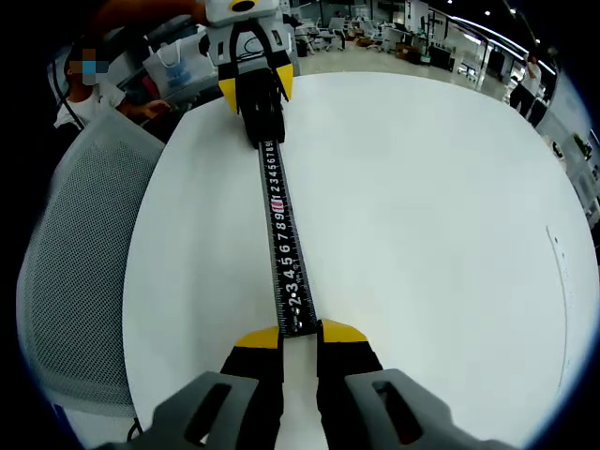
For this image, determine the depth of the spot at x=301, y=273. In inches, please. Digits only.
5.3

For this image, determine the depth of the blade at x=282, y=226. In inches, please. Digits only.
6.0

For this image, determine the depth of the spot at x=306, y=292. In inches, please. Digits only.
5.1

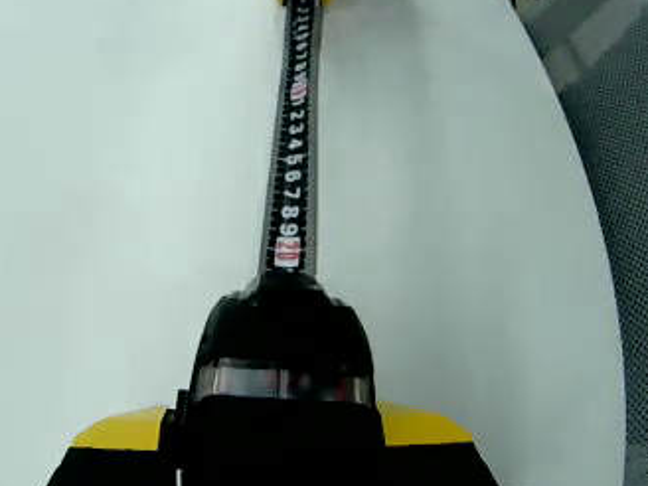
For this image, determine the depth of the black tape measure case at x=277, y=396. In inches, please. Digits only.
3.2

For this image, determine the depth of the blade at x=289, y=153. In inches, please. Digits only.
8.0

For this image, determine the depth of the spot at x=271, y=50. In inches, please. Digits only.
9.9

